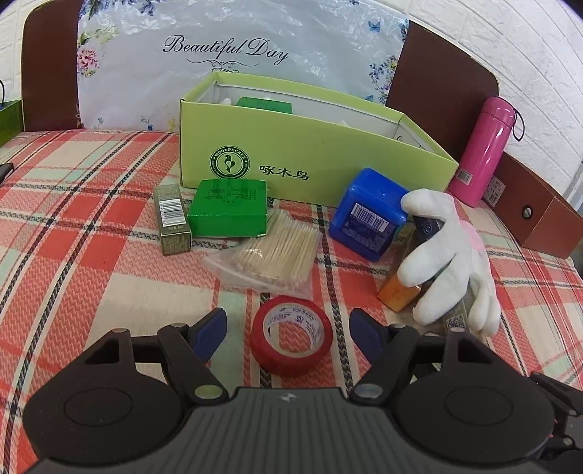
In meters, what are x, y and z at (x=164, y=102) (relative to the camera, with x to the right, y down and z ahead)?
(-0.179, -0.211, 0.327)

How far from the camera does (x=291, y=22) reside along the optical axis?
0.263 meters

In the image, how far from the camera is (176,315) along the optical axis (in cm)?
15.7

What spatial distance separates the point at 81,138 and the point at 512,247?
0.687 meters

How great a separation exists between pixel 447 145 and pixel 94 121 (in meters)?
0.601

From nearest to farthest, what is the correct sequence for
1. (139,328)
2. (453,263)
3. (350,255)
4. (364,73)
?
(139,328) < (453,263) < (350,255) < (364,73)

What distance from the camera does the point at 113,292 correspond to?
15.4 centimetres

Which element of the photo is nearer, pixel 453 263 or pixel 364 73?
pixel 453 263

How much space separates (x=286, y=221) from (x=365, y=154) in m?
0.096

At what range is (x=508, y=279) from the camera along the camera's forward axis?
267 mm

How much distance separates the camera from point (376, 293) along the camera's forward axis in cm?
20.8

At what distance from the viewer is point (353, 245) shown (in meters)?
0.233

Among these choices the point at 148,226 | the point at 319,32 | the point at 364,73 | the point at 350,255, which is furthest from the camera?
the point at 364,73

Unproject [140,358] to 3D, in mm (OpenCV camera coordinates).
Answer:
(-55, 42, 84)

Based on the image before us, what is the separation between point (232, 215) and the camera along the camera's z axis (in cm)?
19.4

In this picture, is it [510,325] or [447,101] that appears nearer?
[510,325]

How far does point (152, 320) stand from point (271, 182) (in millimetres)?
161

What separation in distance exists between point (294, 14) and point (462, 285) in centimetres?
36.2

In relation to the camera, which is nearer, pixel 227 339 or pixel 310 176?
pixel 227 339

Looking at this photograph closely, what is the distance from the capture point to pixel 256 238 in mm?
203

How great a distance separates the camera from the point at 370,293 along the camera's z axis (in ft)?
0.677

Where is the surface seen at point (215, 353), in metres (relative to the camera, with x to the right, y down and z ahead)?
(-0.042, 0.062, 0.145)

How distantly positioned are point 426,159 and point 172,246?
0.241 meters
